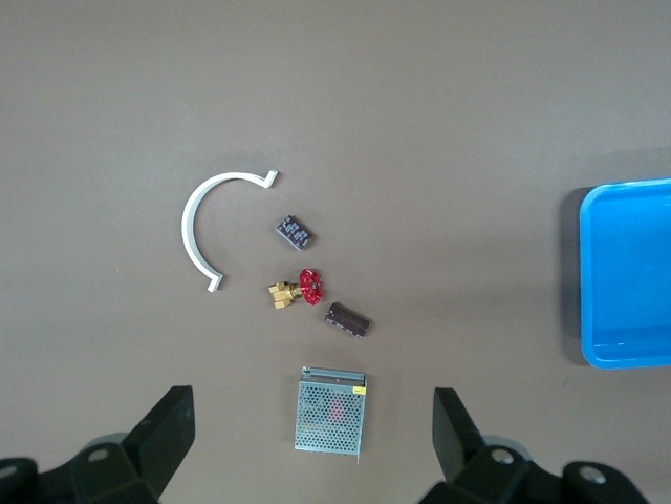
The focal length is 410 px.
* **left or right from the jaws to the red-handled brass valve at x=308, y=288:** left
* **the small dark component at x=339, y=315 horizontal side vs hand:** right
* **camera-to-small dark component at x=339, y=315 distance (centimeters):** 59.4
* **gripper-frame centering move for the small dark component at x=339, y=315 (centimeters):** right 1.0 / down 6.2
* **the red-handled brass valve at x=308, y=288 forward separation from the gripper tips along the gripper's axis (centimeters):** 40.1
